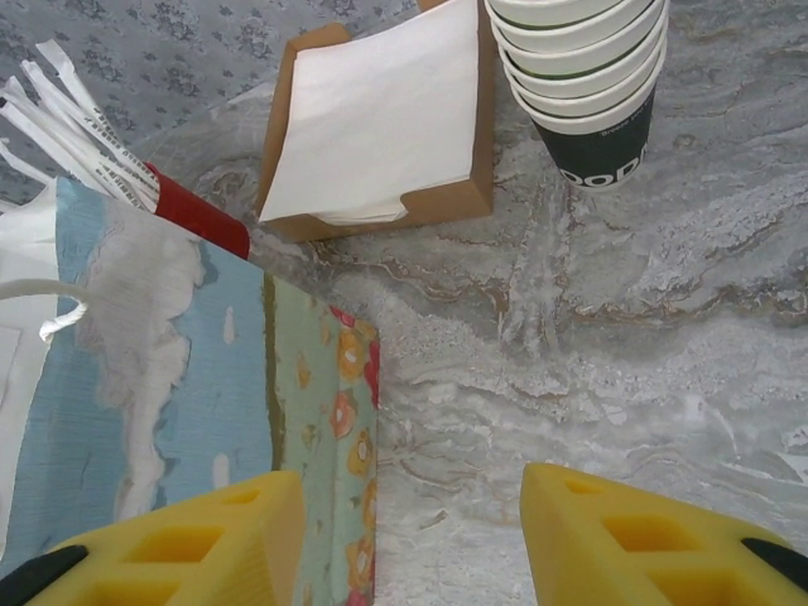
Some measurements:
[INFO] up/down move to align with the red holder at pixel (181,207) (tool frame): 3.9 cm down.
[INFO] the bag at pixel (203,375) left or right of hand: Left.
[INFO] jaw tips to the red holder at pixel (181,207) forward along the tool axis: 37.1 cm.
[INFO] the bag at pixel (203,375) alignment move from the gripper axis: 9.8 cm left; 6.0 cm down.
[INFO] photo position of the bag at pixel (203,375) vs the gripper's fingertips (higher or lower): Higher.
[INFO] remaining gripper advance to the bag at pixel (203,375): 13.0 cm.
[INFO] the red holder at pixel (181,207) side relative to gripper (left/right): Left.
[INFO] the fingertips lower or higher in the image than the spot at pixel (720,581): Higher.
